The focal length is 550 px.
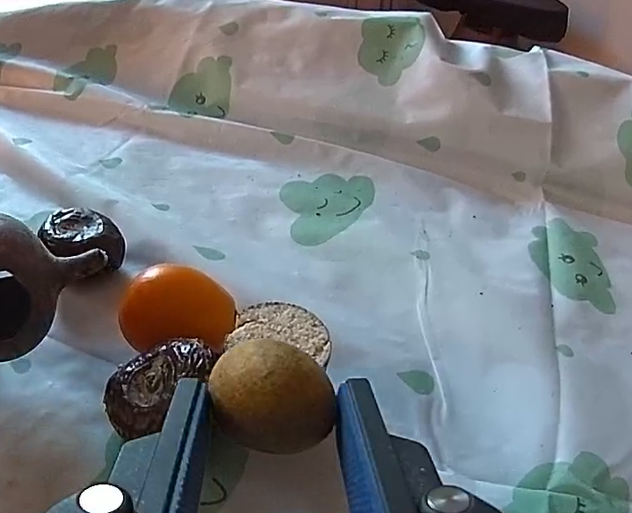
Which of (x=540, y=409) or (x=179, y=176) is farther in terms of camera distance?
(x=179, y=176)

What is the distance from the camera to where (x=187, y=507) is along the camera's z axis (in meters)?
0.08

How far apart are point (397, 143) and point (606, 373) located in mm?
175

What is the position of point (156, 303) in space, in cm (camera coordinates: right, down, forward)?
(-5.2, 1.6, 17.5)

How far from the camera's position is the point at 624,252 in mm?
257

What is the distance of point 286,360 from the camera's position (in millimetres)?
115

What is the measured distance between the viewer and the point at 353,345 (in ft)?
0.65

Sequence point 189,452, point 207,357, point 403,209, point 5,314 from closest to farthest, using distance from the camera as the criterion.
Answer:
point 189,452
point 5,314
point 207,357
point 403,209

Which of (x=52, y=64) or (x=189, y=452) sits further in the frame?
(x=52, y=64)

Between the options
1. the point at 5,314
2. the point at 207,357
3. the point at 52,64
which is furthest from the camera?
the point at 52,64

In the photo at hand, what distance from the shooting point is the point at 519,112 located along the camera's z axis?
0.970 ft

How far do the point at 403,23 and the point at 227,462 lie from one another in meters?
0.29

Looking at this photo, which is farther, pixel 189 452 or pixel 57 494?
pixel 57 494

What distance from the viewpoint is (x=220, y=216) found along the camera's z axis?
255 millimetres

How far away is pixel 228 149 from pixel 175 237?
0.09 meters

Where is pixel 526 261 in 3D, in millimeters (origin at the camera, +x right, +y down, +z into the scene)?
(98, 3, 242)

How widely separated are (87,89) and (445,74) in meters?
0.23

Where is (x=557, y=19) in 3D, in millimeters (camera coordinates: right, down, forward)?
(870, -829, 1678)

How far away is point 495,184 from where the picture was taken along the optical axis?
0.29 m

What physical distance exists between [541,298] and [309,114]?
6.84 inches

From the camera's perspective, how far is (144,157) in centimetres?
29.3

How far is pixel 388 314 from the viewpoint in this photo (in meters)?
0.21

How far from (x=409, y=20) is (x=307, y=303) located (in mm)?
226
